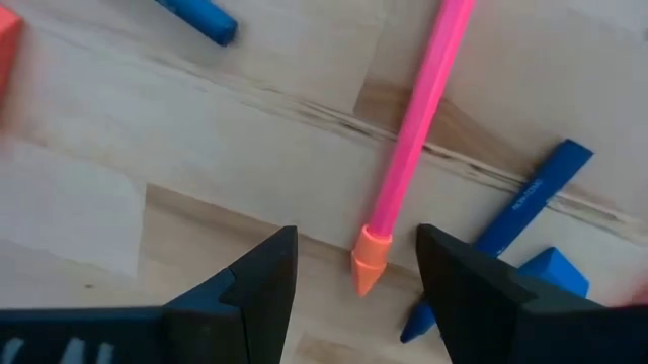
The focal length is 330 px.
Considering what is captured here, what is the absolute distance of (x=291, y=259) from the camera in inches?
3.57

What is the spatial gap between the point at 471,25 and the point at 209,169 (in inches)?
3.33

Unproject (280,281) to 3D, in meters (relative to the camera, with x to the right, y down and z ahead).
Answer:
(-0.012, 0.025, 0.081)

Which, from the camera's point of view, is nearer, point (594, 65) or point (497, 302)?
point (497, 302)

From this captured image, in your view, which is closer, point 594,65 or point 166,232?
point 594,65

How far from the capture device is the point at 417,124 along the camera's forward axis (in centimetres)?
9.0

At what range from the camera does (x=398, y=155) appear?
0.095m

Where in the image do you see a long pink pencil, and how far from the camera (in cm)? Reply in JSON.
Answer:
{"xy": [412, 147], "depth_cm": 9.3}

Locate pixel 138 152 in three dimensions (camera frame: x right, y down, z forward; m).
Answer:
(-0.061, -0.009, 0.102)

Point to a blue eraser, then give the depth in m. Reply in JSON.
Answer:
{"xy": [552, 268], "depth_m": 0.101}

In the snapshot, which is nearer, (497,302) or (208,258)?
(497,302)

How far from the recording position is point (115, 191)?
0.356 ft

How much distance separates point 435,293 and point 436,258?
0.42 inches

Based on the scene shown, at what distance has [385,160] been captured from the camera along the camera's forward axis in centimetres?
9.8

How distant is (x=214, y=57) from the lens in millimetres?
90

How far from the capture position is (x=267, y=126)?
0.097m

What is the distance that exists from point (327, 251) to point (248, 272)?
4.4cm

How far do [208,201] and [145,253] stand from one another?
0.113 ft

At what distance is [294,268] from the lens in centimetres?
9.7
